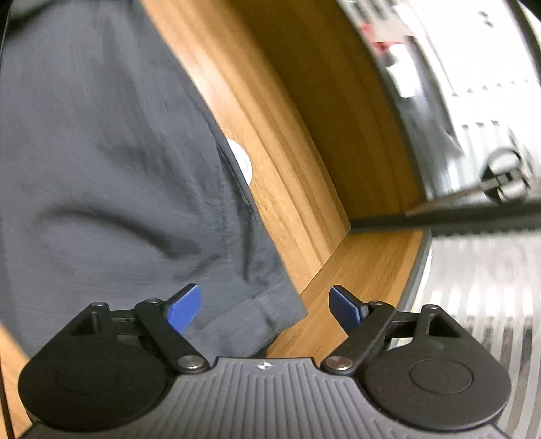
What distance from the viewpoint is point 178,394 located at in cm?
4.5

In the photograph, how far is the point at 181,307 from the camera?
4.17 inches

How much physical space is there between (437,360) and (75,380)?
92 millimetres

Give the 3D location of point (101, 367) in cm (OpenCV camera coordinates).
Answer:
(-4.1, 3.4, 4.7)

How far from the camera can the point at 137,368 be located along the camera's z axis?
0.164 ft

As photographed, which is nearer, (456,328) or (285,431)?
(285,431)

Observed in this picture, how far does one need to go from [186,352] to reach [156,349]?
1.1cm

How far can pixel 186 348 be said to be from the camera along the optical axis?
0.063 m

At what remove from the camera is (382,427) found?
34 mm

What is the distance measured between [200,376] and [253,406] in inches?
0.62

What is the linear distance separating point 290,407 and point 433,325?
7.2 centimetres

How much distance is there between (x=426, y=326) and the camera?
0.234 ft

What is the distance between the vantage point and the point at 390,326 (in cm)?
7.7

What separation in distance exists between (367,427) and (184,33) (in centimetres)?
32.6

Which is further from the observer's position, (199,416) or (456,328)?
(456,328)

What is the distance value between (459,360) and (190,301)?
114 mm

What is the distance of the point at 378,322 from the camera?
0.077 metres

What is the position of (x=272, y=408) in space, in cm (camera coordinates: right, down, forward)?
(0.2, 3.7, 4.3)

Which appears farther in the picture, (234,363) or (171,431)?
(234,363)

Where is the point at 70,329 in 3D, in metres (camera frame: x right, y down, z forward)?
(-0.068, 0.034, 0.064)

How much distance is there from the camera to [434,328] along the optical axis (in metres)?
0.078
